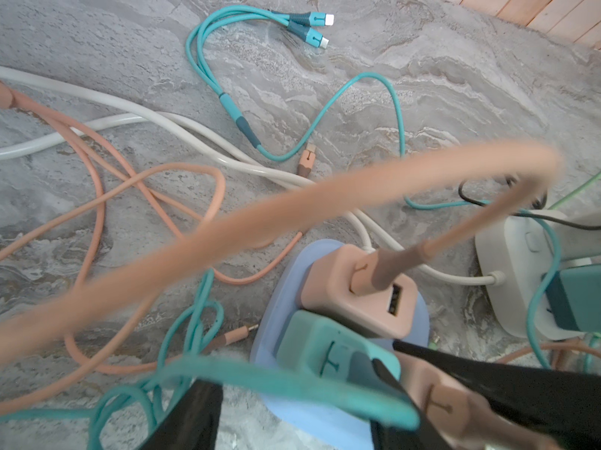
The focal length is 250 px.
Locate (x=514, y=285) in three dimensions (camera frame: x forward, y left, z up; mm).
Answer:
(200, -166, -44)

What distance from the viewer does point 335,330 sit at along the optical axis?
96 mm

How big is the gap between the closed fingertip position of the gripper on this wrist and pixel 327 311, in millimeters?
26

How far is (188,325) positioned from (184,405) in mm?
85

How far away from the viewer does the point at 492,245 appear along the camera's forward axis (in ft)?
0.710

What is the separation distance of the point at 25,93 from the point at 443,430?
274 millimetres

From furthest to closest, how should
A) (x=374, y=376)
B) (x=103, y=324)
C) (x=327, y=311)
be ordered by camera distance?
(x=103, y=324), (x=327, y=311), (x=374, y=376)

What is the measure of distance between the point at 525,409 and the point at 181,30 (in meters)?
0.291

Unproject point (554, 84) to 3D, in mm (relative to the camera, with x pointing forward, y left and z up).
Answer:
(358, -345, 179)

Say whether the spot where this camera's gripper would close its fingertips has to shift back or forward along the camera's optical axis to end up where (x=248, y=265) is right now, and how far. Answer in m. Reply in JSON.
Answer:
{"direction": "forward", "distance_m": 0.076}

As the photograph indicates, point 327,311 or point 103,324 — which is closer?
point 327,311

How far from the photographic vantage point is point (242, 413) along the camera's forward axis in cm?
14.5

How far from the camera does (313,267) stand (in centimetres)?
12.1

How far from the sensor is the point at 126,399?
129 millimetres

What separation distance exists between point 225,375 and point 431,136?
0.906 feet

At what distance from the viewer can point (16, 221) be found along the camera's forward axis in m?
0.137

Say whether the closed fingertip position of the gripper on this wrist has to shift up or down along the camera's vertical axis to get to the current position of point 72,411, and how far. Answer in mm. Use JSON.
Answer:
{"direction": "down", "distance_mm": 36}

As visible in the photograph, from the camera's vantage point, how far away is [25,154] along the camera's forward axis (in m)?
0.146

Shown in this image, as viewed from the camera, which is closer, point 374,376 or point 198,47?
point 374,376

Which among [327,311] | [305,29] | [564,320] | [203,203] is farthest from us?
[305,29]

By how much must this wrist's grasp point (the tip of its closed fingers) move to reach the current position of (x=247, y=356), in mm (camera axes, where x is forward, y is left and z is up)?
(61, 29, -23)

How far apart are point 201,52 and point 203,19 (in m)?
0.042

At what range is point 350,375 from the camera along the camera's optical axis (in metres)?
0.085

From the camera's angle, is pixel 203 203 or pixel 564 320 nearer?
pixel 203 203

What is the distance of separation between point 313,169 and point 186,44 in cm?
13.2

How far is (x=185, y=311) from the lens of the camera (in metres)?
0.150

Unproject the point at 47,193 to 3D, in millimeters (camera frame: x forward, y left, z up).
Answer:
(145, 149, 17)
